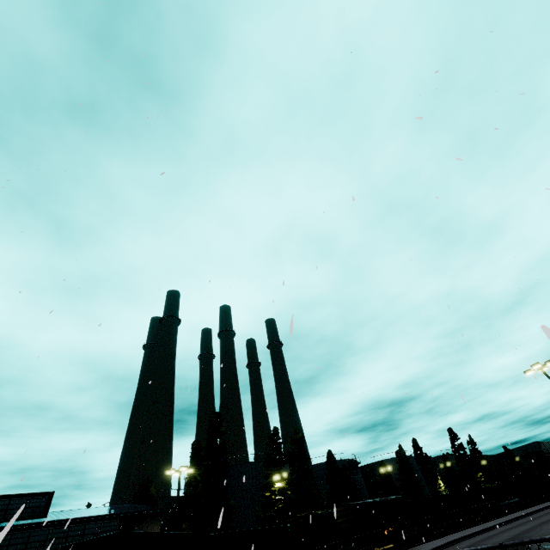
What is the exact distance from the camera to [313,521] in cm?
3253

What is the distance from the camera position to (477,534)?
32125 millimetres

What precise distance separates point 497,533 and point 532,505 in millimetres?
46993

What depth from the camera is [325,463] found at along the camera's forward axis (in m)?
55.6

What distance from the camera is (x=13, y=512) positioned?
2464 cm

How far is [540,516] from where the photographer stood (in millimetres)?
34906

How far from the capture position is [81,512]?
28719 mm

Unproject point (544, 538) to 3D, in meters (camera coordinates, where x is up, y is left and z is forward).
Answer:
(-2.69, -2.75, 2.81)

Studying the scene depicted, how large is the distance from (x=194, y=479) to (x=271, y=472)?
10.7 metres

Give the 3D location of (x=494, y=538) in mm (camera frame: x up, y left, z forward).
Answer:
(-24843, -20709, 25938)

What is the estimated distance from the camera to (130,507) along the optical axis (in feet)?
102

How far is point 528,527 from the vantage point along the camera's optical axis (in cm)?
2764

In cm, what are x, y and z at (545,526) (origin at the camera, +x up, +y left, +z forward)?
(-2317, -2491, 2534)

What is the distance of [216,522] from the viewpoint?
114 ft

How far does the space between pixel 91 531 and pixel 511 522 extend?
5077cm

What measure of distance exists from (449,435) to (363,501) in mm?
61979

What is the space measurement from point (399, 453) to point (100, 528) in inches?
2330
